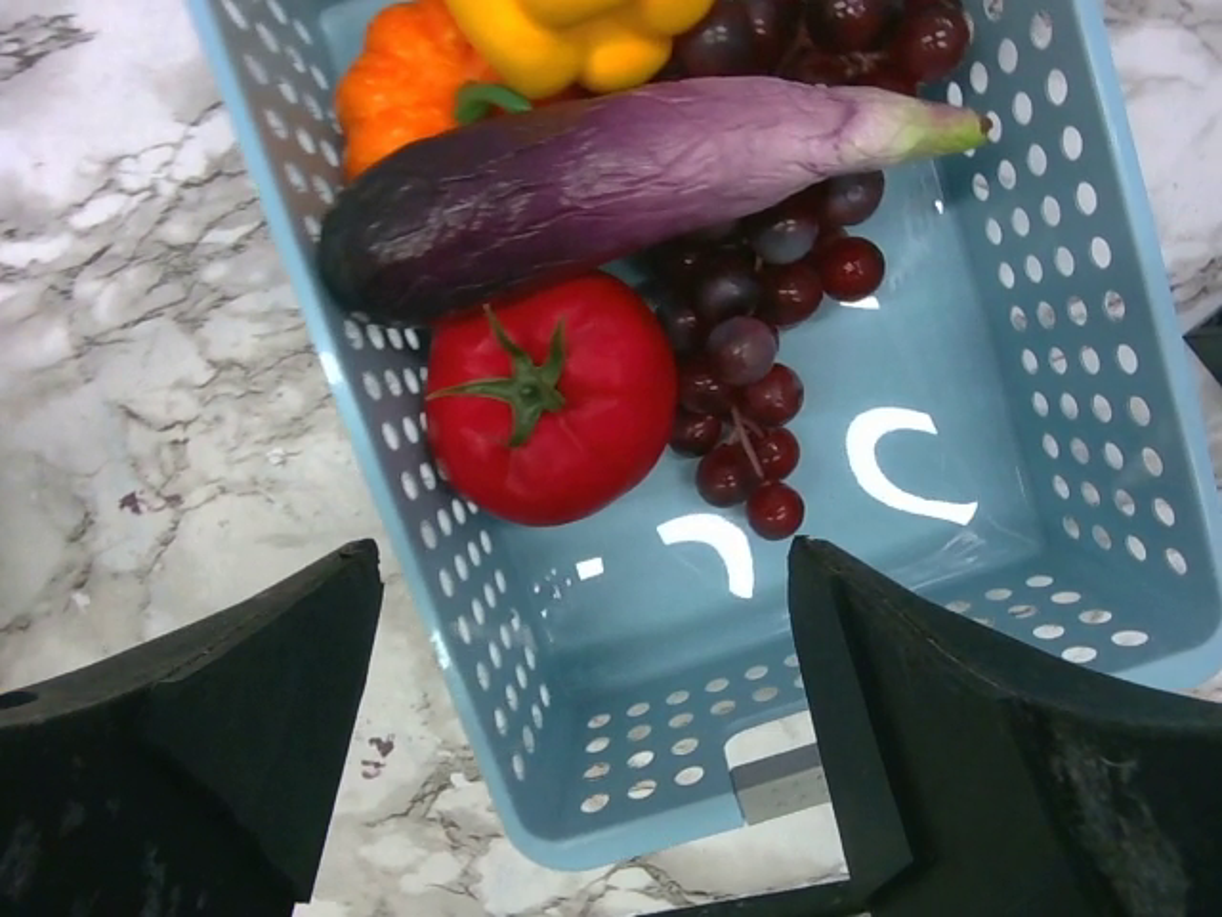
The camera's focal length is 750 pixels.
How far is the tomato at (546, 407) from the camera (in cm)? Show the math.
Physical span: about 7.4 cm
Endpoints: (433, 446), (674, 365)
Span in the image = sqrt((674 - 433)^2 + (446 - 365)^2) = 254 px
Distance from the camera = focal length * physical span / span in the image = 750 * 7.4 / 254 = 21.9 cm
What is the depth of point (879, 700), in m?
0.10
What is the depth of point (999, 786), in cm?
7.0
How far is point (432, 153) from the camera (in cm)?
17.9
